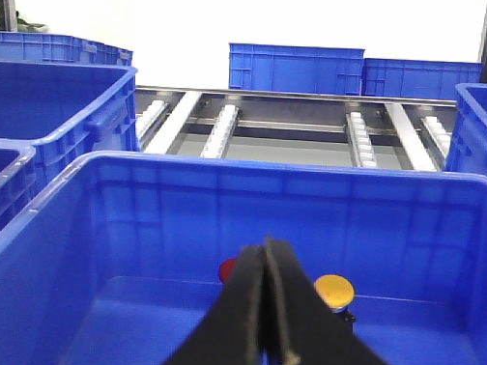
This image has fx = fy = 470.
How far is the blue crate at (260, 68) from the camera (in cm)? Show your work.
Physical span ≈ 38.3 cm
Edges: (230, 66), (361, 72)
Apparent span = √((361 - 230)² + (72 - 66)²) = 131 px
Depth = focal length × physical span / apparent span = 470 × 38.3 / 131 = 137.4 cm
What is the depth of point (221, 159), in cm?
48.5
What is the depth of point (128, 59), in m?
1.849
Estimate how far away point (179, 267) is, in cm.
53.4
